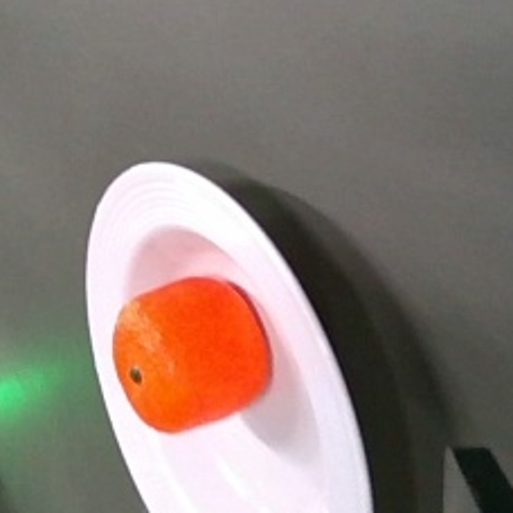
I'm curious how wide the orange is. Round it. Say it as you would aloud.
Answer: seven centimetres
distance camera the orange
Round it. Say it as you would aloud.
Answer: thirty-six centimetres
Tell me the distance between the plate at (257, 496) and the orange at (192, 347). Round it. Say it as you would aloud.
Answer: ten centimetres
